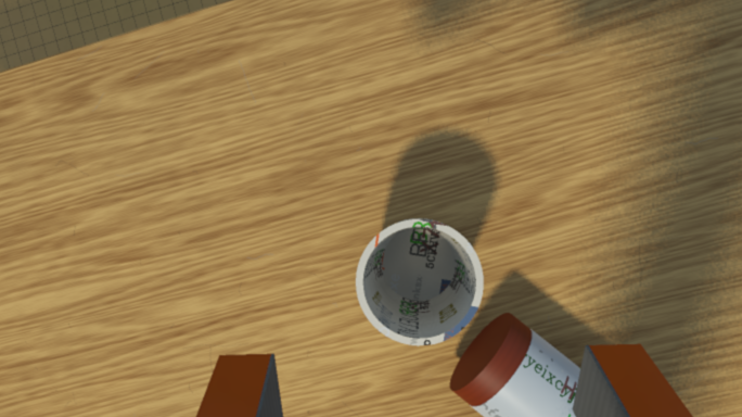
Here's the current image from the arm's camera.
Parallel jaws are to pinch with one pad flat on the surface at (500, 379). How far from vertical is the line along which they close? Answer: 2 degrees
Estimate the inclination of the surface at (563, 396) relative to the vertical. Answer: 64 degrees
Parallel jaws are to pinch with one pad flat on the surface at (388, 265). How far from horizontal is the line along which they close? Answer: 90 degrees
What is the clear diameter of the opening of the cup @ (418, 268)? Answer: 58 mm
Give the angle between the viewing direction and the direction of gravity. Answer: 5 degrees
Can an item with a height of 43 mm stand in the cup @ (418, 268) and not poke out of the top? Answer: yep
